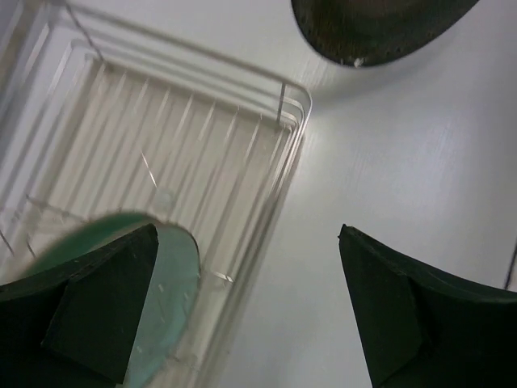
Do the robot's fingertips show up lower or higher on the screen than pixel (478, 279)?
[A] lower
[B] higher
B
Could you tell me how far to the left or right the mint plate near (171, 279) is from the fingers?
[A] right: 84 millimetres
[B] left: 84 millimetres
B
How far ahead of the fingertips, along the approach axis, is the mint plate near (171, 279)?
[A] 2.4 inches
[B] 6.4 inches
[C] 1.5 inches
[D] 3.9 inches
A
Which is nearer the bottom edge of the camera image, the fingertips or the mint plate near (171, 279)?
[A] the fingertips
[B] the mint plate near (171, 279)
B
